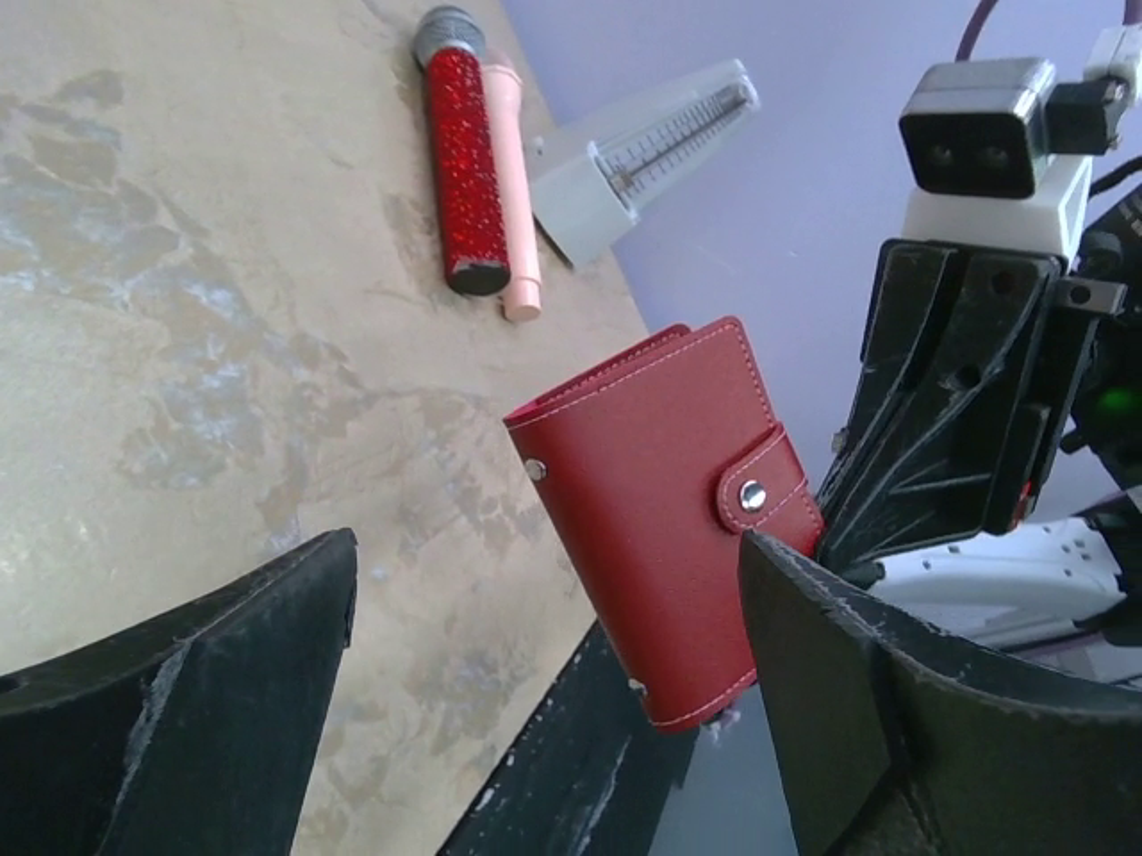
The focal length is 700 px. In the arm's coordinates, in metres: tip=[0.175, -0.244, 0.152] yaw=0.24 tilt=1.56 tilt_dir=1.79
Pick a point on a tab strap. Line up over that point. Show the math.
Tab strap: pixel (766, 478)
Where the gripper would land: (162, 690)
Gap right in the picture: about 0.072 m
Gap up in the picture: about 0.050 m
Picture right, in the arm's axes = (cos(yaw), sin(yaw)) = (cos(0.24), sin(0.24)) = (0.971, 0.238)
Picture up, in the arm's axes = (-sin(yaw), cos(yaw)) = (-0.238, 0.971)
Move = gap right * picture right + gap up * picture up = 0.072 * (0.971, 0.238) + 0.050 * (-0.238, 0.971) = (0.058, 0.066) m
New position = tip + move = (0.175, -0.244) + (0.058, 0.066) = (0.233, -0.178) m
Distance to move = sqrt(0.058^2 + 0.066^2) = 0.088 m
Already lined up (within 0.02 m)? 0.088 >= 0.02, so no
